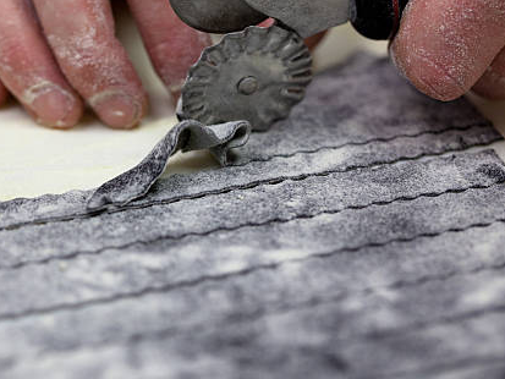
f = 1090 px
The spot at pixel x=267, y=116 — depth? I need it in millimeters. 316 mm, roughly.
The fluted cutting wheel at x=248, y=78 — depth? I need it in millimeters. 304 mm, roughly.
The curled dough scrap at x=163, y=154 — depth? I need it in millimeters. 287 mm, roughly.
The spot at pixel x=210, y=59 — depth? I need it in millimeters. 297 mm, roughly.
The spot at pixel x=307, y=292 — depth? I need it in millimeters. 250 mm, roughly.
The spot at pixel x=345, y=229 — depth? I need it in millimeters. 270 mm, roughly.
